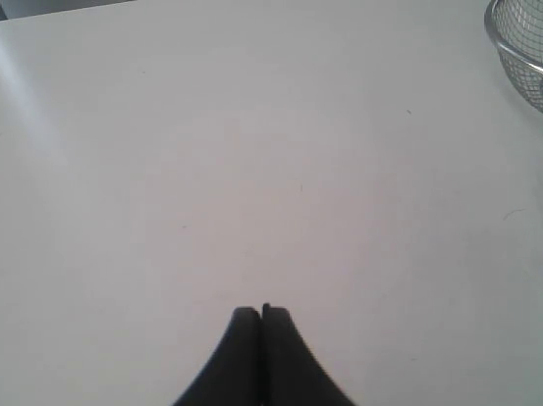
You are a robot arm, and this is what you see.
Depth-wise, along the approach, the basket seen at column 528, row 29 lies in front of the fingers by 32.4 centimeters.
Before approaching the basket, the arm must first move 22.2 centimeters to the right and 7.3 centimeters up.
